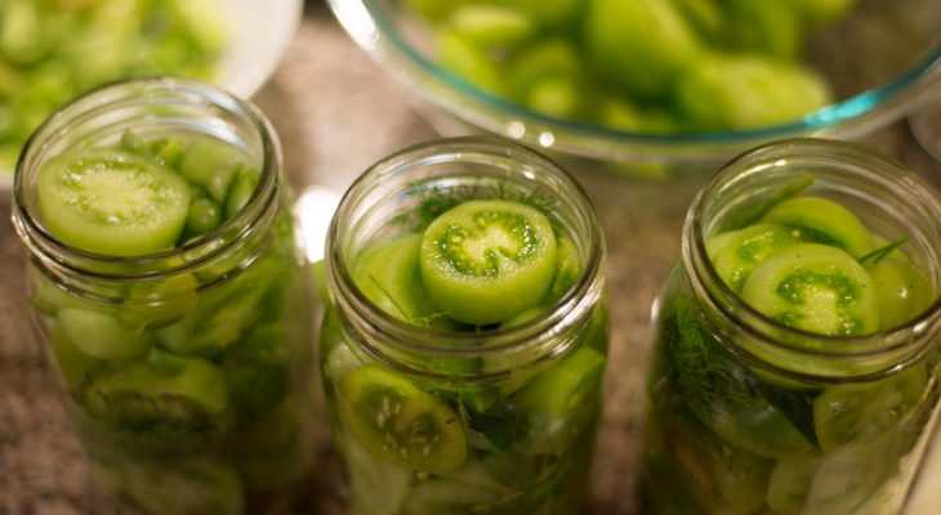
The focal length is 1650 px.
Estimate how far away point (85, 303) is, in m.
0.530
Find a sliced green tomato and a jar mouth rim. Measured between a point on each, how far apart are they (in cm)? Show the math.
Sliced green tomato: pixel (112, 202), depth ≈ 53.0 cm
Jar mouth rim: pixel (482, 336), depth ≈ 48.2 cm
Difference across the image ≈ 12.5 cm
Depth difference = 53.0 - 48.2 = 4.8 cm
Straight-line distance = √(difference across the image² + depth difference²) = √(12.5² + 4.8²) = 13.4 cm
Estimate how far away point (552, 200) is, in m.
0.536
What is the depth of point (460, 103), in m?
0.672
